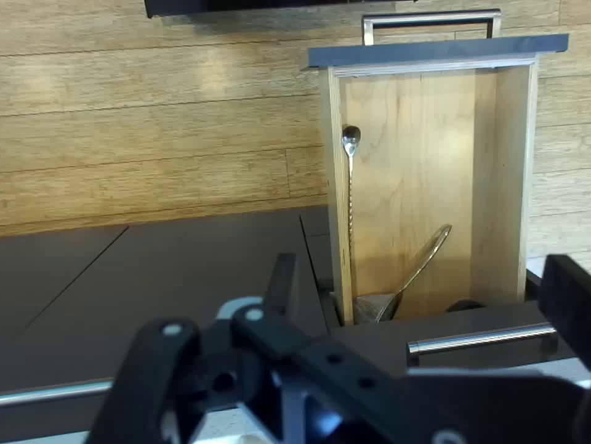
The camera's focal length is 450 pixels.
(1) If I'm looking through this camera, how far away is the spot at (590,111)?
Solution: roughly 1.223 m
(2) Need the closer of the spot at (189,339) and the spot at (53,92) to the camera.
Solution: the spot at (189,339)
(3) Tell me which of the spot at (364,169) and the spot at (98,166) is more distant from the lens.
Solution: the spot at (98,166)
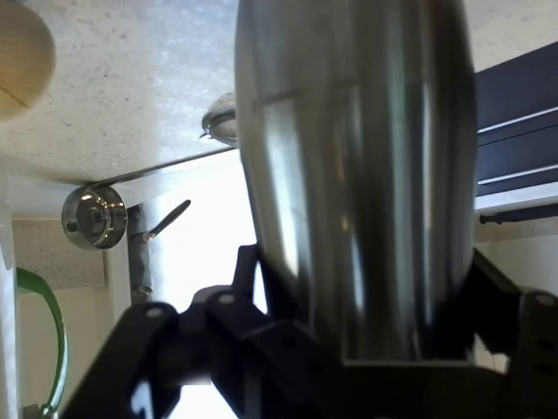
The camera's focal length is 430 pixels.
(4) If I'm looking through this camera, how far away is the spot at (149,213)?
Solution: roughly 0.759 m
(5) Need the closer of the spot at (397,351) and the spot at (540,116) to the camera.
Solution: the spot at (397,351)
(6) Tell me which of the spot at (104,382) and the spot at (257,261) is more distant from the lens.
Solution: the spot at (257,261)
